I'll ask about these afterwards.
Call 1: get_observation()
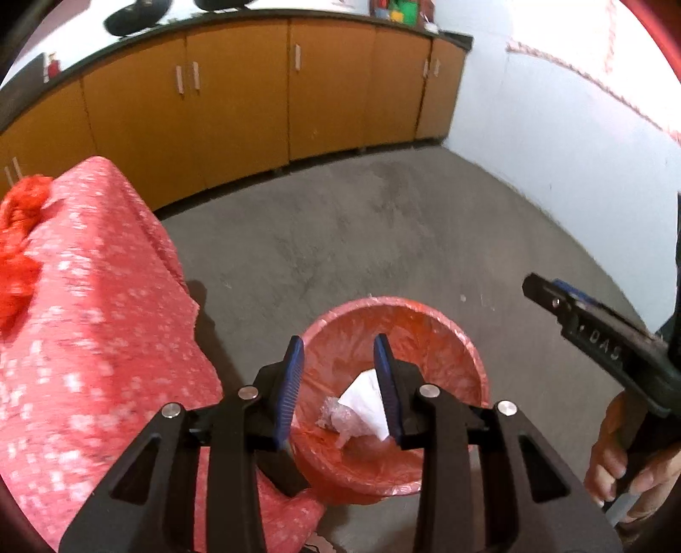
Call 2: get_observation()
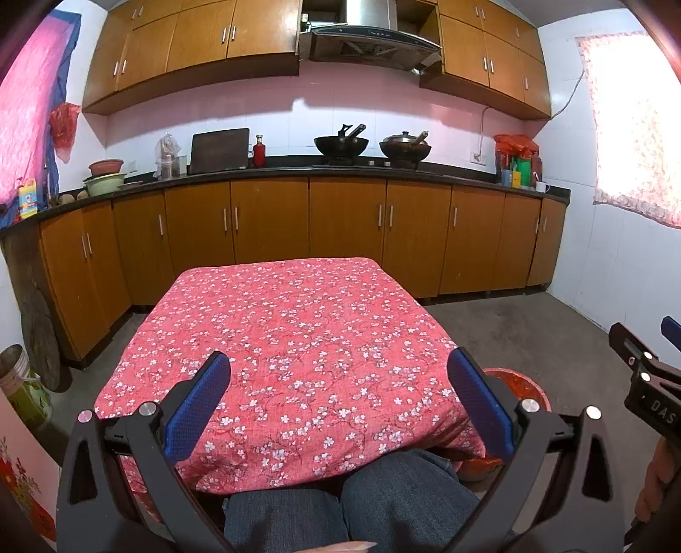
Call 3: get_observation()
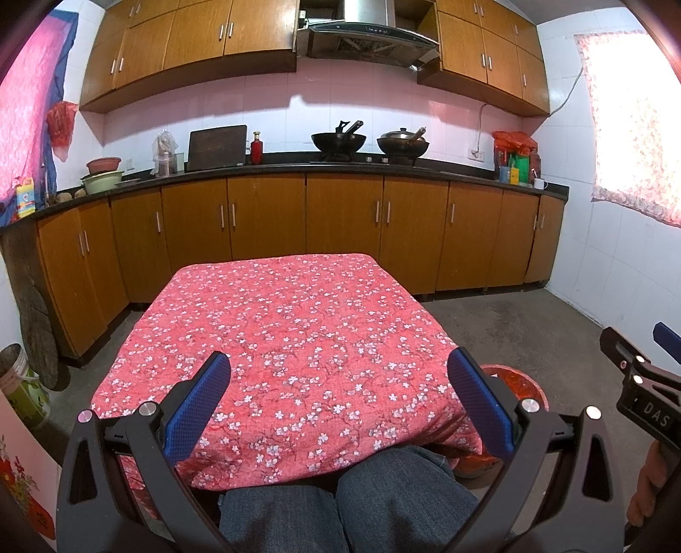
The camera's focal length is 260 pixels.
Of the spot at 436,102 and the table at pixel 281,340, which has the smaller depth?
I'd say the table at pixel 281,340.
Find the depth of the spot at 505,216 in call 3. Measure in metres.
It's about 1.381 m away.
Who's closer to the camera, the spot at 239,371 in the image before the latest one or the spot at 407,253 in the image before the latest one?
The spot at 239,371 in the image before the latest one is in front.
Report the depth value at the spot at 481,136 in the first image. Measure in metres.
Maybe 1.310 m.
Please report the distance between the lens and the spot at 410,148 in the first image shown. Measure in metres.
Roughly 1.456 m.
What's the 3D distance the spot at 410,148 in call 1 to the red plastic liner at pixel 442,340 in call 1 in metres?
The distance is about 1.432 m.
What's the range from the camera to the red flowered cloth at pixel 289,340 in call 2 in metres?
It's 0.386 m away.
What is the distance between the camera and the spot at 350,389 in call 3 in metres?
Around 0.292 m.
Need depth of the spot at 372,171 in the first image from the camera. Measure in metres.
Approximately 1.193 m.
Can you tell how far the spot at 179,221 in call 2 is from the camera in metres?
Approximately 1.126 m.
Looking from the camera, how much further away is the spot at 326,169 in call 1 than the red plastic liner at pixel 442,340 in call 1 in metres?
The spot at 326,169 in call 1 is 0.799 m farther back.
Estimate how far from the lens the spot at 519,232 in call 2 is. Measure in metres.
The spot at 519,232 in call 2 sits about 1.420 m away.
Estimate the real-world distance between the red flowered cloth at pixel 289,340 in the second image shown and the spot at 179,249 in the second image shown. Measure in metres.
The distance is about 1.118 m.
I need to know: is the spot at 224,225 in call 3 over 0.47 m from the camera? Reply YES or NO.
YES
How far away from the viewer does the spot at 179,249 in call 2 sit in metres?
Around 1.176 m.
